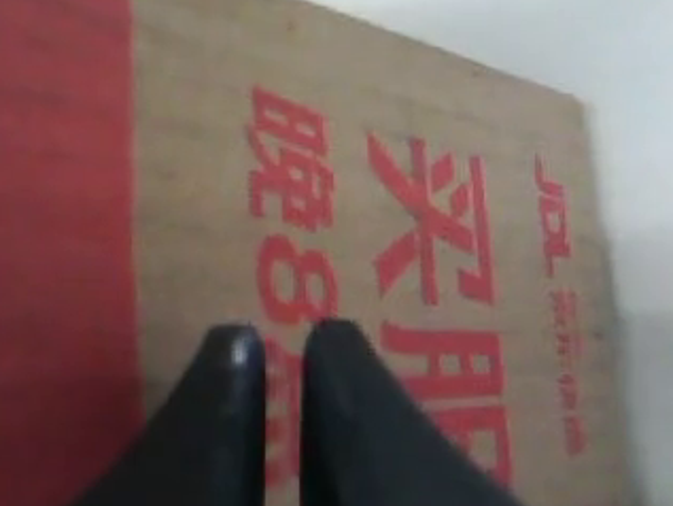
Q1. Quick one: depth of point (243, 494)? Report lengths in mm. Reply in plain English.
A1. Looking through the camera, point (243, 494) is about 83 millimeters away.

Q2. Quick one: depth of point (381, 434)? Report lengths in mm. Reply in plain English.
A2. Looking through the camera, point (381, 434) is about 92 millimeters away.

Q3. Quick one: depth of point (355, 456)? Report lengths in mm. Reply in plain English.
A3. Looking through the camera, point (355, 456) is about 88 millimeters away.

